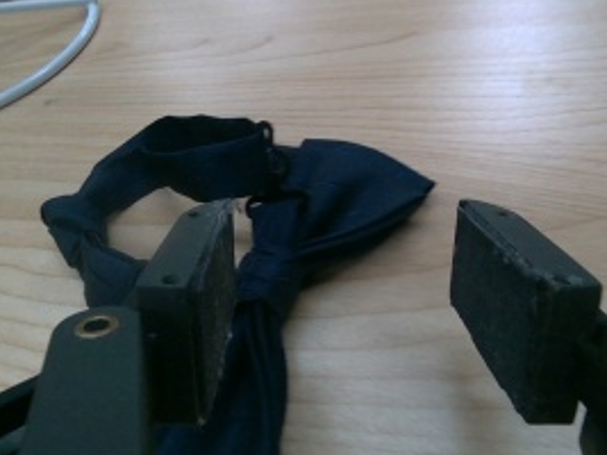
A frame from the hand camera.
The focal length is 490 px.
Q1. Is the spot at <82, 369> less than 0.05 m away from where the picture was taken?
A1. no

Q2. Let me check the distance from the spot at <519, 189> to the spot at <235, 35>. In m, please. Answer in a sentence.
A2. The spot at <519, 189> and the spot at <235, 35> are 0.151 m apart.

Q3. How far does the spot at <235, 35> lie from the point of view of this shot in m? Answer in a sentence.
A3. The distance between the lens and the spot at <235, 35> is 0.232 m.

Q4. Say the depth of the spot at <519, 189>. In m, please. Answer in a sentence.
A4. The estimated depth of the spot at <519, 189> from the camera is 0.149 m.

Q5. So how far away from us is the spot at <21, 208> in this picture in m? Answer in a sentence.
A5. From the look of it, the spot at <21, 208> is 0.185 m from the camera.

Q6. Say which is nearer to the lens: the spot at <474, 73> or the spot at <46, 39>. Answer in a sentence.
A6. Between the spot at <474, 73> and the spot at <46, 39>, the one more in the foreground is the spot at <474, 73>.

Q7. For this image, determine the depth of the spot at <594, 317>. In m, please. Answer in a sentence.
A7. Looking through the camera, the spot at <594, 317> is about 0.072 m away.

